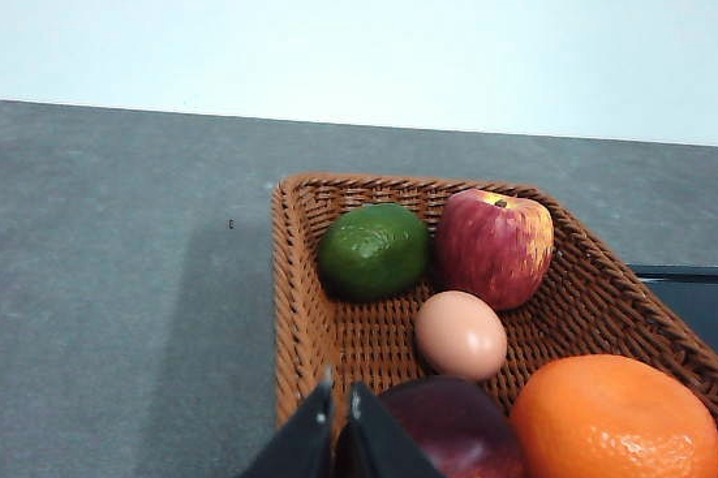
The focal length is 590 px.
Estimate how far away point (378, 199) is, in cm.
41.6
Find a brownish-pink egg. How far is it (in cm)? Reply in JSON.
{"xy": [463, 334], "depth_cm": 29.5}
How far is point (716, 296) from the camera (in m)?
0.444
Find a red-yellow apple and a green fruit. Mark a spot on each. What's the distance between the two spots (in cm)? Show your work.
Red-yellow apple: at (494, 246), depth ≈ 34.1 cm
Green fruit: at (373, 249), depth ≈ 34.3 cm
Difference in the image plane ≈ 7.0 cm
Depth difference = 34.3 − 34.1 = 0.2 cm
Total distance = √(difference in the image plane² + depth difference²) = √(7.0² + 0.2²) = 7.0 cm
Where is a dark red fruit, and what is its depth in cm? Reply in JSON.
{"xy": [460, 436], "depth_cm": 20.3}
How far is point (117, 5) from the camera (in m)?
0.647
